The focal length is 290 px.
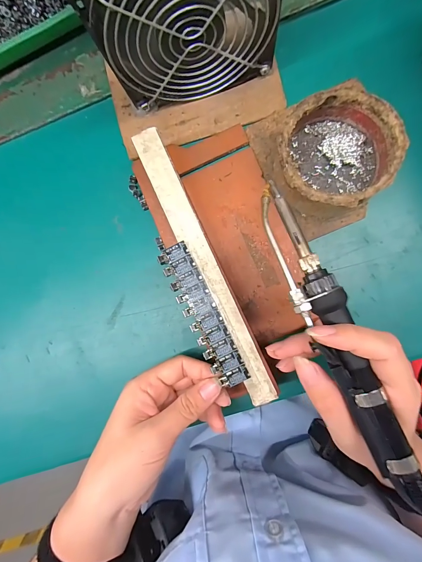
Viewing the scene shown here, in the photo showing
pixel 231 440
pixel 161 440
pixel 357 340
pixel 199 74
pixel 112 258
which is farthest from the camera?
pixel 231 440

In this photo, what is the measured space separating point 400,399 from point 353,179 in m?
0.166

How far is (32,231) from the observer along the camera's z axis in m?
0.269

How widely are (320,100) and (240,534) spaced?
0.298m

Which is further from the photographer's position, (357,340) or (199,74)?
(199,74)

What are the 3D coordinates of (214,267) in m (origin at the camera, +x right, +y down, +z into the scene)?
(0.003, -0.010, 0.209)

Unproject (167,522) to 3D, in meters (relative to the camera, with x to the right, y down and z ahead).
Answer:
(-0.034, 0.191, 0.226)

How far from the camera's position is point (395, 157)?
0.193 meters

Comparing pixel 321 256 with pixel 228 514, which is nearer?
pixel 228 514

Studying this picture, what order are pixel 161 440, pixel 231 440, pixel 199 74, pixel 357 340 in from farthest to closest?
pixel 231 440
pixel 199 74
pixel 161 440
pixel 357 340

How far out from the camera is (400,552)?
166 mm

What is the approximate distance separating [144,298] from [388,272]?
20.6 centimetres

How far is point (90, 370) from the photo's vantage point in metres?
0.256

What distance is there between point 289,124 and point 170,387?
0.213 metres

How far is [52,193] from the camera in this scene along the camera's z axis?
266mm

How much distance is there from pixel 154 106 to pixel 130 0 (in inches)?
3.79

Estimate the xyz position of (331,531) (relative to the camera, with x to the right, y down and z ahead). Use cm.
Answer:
(7.6, 15.8, 18.0)

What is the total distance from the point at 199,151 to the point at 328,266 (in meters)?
0.145

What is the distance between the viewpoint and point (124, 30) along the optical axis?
0.560 feet

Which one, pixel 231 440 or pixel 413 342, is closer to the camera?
pixel 413 342

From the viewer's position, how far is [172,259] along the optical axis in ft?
0.689

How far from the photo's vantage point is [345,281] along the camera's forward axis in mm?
235

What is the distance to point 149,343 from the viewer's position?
25.0 centimetres
